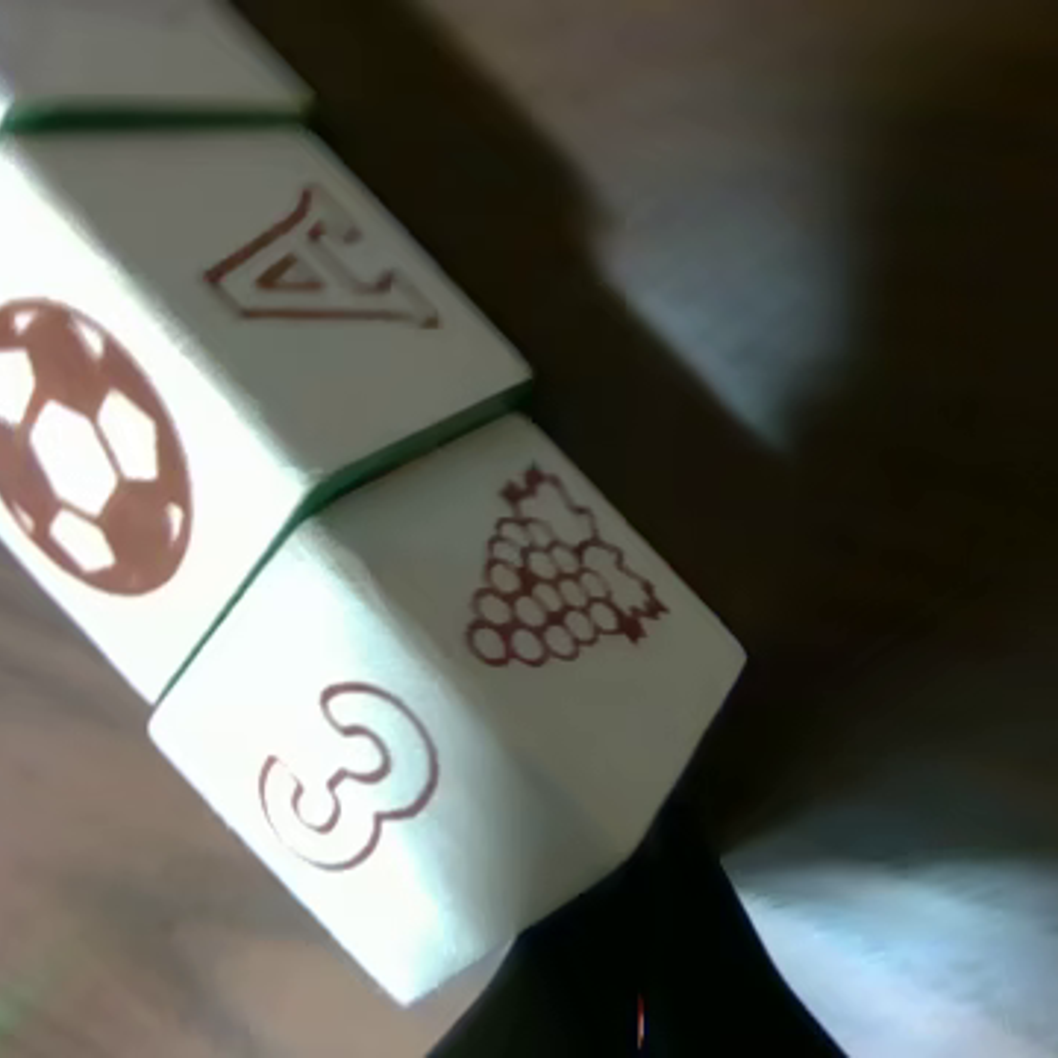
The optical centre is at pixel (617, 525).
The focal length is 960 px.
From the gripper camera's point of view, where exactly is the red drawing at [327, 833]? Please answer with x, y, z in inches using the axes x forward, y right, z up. (2.7, -0.8, -0.9)
